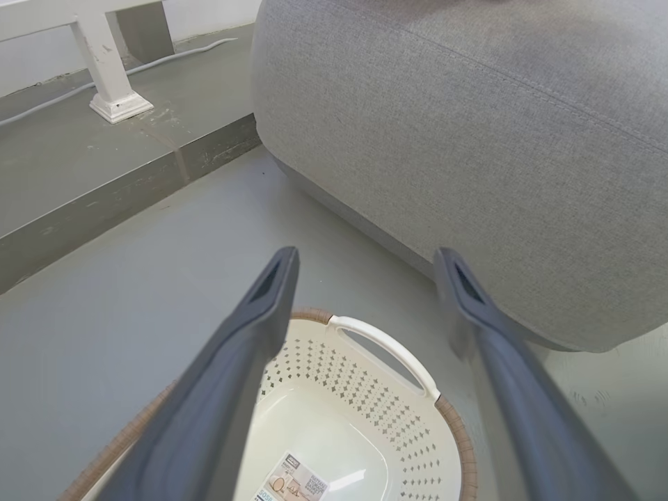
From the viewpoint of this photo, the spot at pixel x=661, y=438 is 40.1 cm away.
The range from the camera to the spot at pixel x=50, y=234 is 44.3 cm.
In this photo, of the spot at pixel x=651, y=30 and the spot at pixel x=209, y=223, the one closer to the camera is the spot at pixel x=651, y=30.
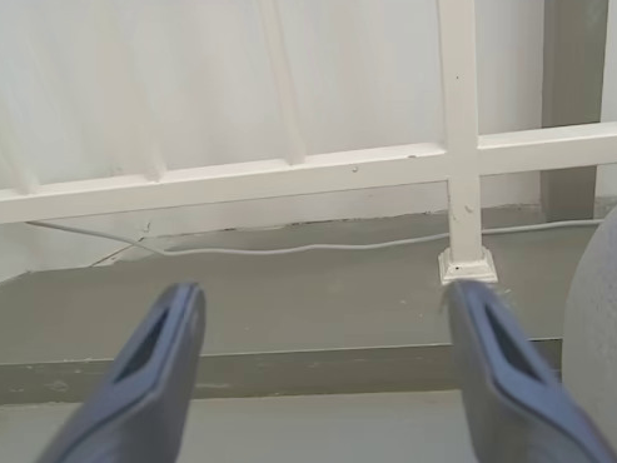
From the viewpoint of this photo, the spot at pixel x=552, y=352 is 68.8 cm away.
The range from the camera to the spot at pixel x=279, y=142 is 103.2 cm.
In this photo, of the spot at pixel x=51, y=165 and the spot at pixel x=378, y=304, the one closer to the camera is the spot at pixel x=378, y=304.
